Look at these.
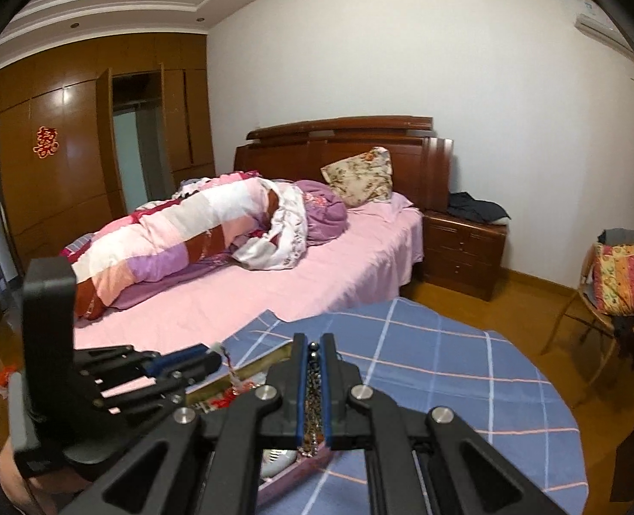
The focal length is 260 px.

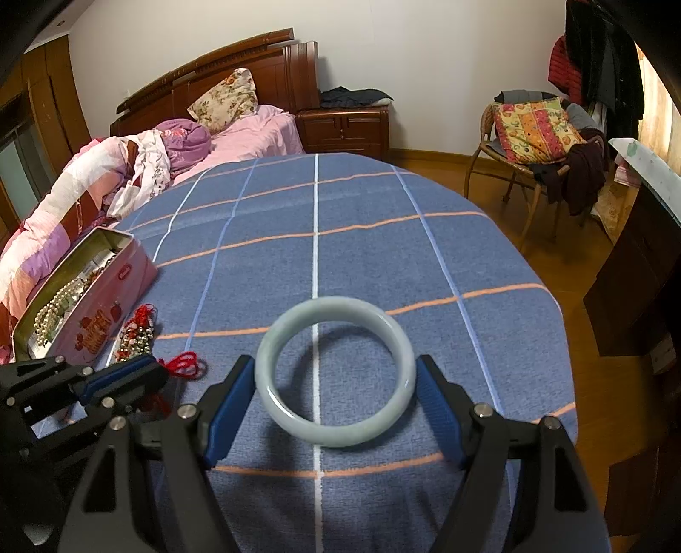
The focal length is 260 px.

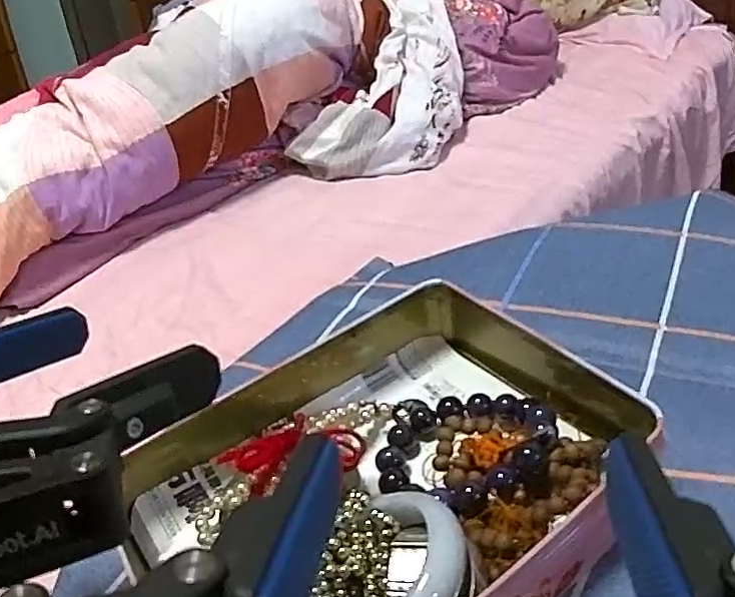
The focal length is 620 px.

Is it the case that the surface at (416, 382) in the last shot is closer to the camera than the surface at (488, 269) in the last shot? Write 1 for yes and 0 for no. 1
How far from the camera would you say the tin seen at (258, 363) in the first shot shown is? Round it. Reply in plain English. Relative to the camera, the tin seen at (258, 363) in the first shot shown sits at a depth of 32cm.
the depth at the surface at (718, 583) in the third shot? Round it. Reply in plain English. The distance between the lens and the surface at (718, 583) in the third shot is 7cm.
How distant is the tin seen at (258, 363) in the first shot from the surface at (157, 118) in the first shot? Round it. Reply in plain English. Between the surface at (157, 118) in the first shot and the tin seen at (258, 363) in the first shot, the distance is 318cm.
